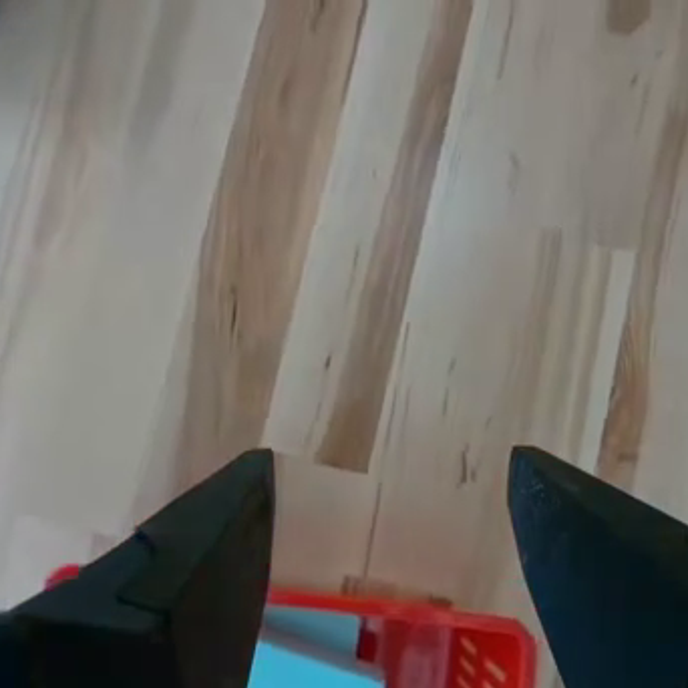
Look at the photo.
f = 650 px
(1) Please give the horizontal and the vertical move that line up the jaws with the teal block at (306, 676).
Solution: left: 0.9 inches, down: 4.7 inches
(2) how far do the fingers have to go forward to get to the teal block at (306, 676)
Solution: 3.0 inches
